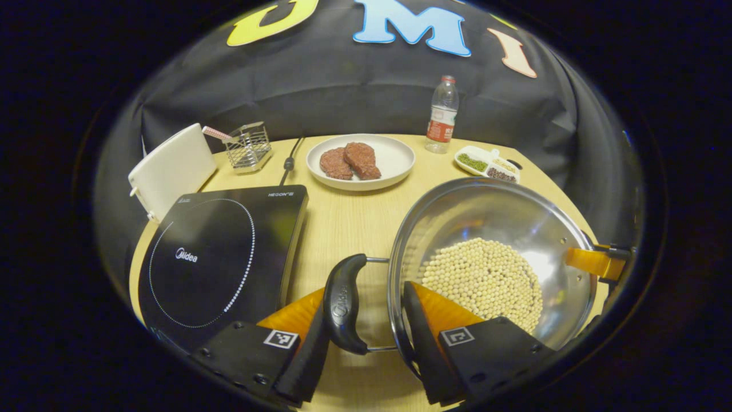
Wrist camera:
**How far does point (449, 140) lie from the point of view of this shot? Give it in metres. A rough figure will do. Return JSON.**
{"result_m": 0.39}

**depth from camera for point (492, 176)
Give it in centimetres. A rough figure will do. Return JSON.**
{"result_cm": 32}

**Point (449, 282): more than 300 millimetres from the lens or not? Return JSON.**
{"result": false}

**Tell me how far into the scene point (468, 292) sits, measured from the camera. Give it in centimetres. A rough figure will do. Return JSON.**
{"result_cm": 16}

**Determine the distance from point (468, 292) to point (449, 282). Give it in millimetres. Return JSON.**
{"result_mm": 27}

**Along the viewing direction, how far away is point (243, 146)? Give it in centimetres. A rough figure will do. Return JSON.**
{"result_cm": 34}

